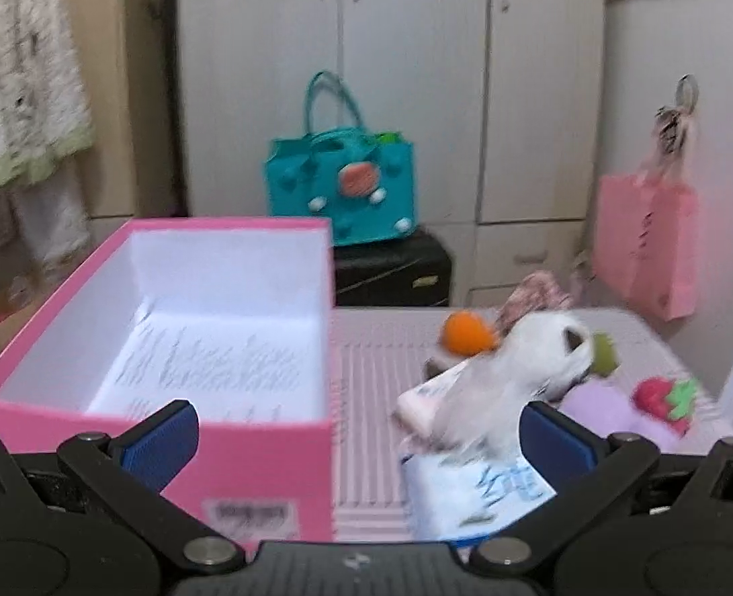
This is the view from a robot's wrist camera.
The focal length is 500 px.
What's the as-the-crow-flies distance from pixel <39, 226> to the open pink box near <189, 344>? 85.5 cm
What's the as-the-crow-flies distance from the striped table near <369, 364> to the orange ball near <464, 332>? 9.2 cm
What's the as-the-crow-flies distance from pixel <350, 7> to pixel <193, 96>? 39.1 cm
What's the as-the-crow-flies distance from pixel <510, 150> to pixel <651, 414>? 96.0 cm
